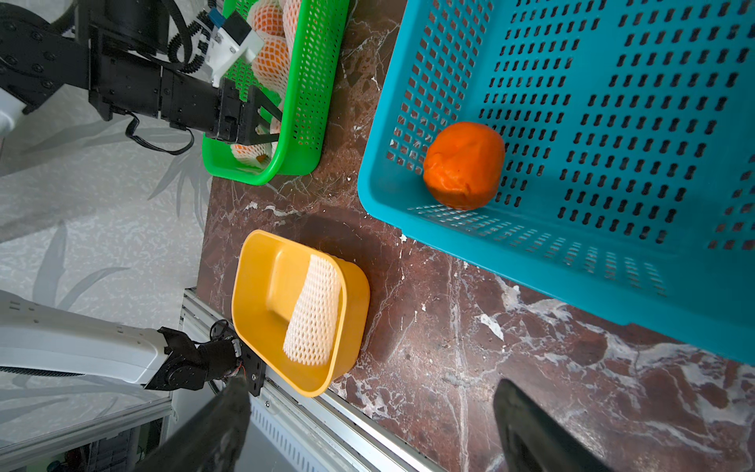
Is the width of the orange @ <465, 158> above 10 centimetres? (Y/N)
N
